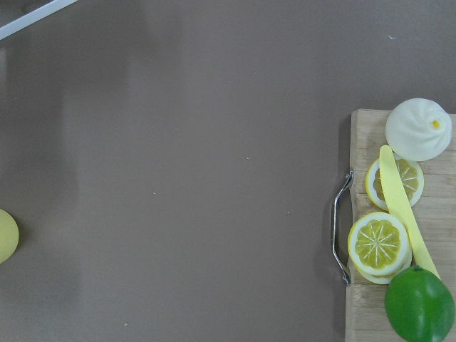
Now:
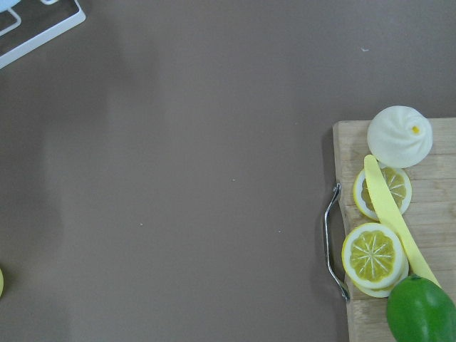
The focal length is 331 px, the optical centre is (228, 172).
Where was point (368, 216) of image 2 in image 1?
[377, 206]
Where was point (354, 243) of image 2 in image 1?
[361, 230]
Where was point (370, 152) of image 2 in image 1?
[387, 143]
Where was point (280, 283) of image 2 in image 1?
[284, 262]
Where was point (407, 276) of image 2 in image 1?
[409, 266]
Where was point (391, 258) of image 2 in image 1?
[396, 248]
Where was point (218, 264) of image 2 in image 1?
[226, 238]
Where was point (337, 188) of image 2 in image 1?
[350, 175]
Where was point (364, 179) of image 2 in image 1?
[378, 169]
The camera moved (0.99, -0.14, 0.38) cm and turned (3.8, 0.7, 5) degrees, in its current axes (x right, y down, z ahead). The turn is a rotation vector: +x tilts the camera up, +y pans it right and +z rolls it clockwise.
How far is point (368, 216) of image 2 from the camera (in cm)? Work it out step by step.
In image 1: (377, 206)
Lens distortion: small
Corrected for the turn = (377, 206) rotated by (-3.8, -0.7, -5) degrees = (377, 215)
Shift in x = 377 - 368 = 9 px, too small to triangulate
Depth by eye: about 31.7 cm
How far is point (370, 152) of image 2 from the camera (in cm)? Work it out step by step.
In image 1: (387, 143)
Lens distortion: small
Corrected for the turn = (387, 143) rotated by (-3.8, -0.7, -5) degrees = (379, 152)
Shift in x = 379 - 370 = 9 px, too small to triangulate
Depth by eye: about 32.7 cm
